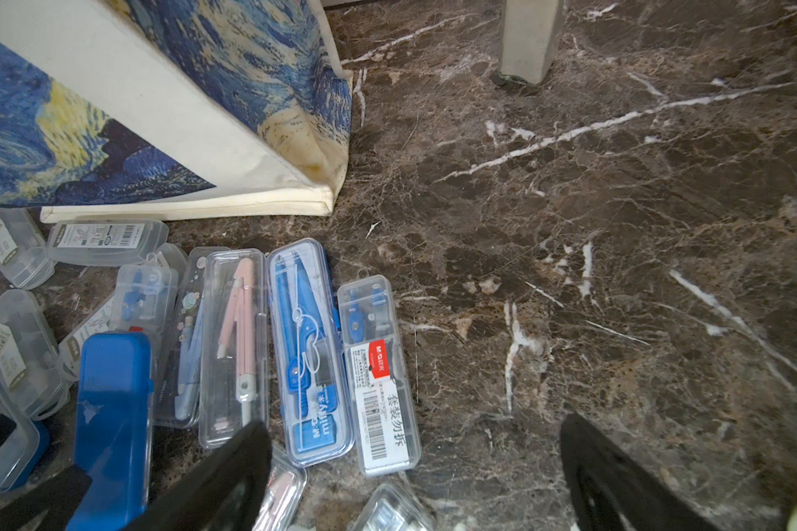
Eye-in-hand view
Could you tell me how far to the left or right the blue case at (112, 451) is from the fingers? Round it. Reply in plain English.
Looks like 22 cm left.
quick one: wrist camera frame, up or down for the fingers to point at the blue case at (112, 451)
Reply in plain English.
Down, in its own frame.
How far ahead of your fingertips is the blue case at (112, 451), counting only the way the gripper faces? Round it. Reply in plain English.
About 7 cm, forward only.
